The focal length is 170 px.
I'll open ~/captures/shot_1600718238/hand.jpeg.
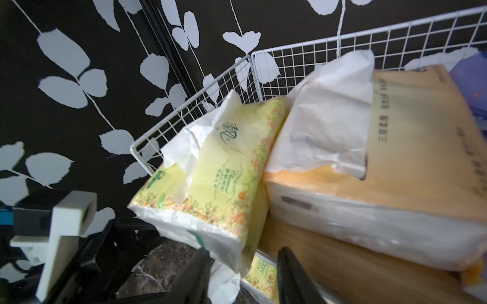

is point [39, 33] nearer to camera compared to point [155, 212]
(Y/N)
N
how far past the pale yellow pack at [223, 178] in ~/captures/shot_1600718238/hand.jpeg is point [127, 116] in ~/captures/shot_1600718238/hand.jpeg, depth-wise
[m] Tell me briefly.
Roughly 0.437 meters.
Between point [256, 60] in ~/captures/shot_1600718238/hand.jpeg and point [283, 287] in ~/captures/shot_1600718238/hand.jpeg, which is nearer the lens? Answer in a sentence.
That's point [283, 287] in ~/captures/shot_1600718238/hand.jpeg.
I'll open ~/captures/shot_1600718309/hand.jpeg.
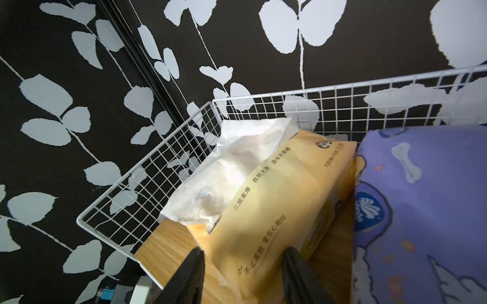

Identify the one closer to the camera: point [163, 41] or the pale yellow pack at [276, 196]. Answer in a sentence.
The pale yellow pack at [276, 196] is nearer.
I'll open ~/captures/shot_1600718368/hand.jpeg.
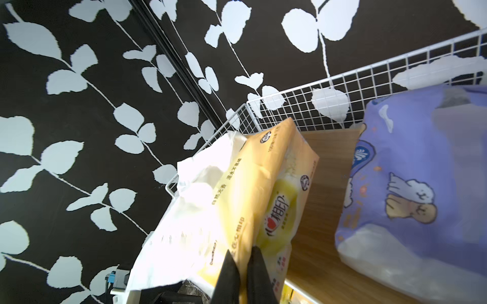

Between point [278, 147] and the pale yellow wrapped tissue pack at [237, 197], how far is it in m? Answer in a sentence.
I'd say 0.038 meters.
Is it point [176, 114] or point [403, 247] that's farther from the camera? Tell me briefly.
Point [176, 114], I'd say.
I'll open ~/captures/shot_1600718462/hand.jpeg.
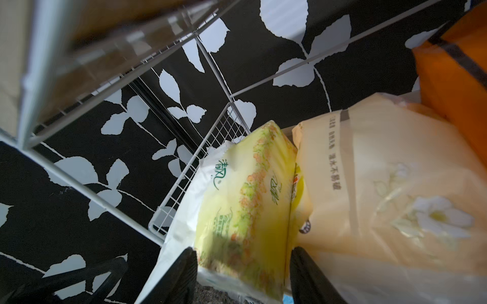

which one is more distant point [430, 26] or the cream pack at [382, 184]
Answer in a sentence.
That's point [430, 26].
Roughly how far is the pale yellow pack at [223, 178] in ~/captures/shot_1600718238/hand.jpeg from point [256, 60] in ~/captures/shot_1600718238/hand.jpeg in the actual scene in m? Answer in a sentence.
It comes to 0.416 meters.
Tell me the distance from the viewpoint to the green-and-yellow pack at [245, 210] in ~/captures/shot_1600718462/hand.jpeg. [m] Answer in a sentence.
The camera is 0.102 meters from the green-and-yellow pack at [245, 210] in ~/captures/shot_1600718462/hand.jpeg.
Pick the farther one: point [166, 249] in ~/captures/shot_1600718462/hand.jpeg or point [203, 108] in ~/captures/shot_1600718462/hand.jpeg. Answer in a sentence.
Point [203, 108] in ~/captures/shot_1600718462/hand.jpeg is further away.
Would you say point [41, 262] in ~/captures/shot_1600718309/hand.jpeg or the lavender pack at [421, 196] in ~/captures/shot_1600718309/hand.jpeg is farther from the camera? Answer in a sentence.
I think point [41, 262] in ~/captures/shot_1600718309/hand.jpeg.
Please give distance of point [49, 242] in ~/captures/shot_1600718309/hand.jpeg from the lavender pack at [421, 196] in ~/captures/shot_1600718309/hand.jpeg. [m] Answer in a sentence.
I'd say 0.754 meters.
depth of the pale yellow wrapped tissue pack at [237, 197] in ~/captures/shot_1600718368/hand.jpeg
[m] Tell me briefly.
Around 0.097 meters.
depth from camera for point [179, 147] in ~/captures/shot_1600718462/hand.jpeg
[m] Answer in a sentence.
It's roughly 0.691 meters from the lens.
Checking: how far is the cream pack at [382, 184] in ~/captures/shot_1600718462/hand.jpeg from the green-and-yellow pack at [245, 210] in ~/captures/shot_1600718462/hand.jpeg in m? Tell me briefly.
Just about 0.068 meters.
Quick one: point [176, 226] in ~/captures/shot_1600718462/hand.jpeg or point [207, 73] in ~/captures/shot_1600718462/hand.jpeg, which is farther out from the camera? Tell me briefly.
Farther: point [207, 73] in ~/captures/shot_1600718462/hand.jpeg
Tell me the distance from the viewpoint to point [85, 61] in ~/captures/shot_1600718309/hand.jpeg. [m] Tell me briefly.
0.476 meters or so.
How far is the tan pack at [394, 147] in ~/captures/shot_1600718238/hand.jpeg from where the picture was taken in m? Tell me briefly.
Approximately 0.086 meters.
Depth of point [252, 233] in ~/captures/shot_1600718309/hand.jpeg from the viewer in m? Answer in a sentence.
It's about 0.094 meters away.
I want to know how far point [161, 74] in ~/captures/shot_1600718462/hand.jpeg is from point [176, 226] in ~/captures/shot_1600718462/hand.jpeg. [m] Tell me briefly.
About 0.518 meters apart.
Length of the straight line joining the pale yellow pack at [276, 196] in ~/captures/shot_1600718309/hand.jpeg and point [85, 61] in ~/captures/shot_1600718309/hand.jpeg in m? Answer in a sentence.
I get 0.648 meters.
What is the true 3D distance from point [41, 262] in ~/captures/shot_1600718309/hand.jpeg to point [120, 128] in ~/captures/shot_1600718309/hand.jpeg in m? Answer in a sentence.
It comes to 0.394 meters.
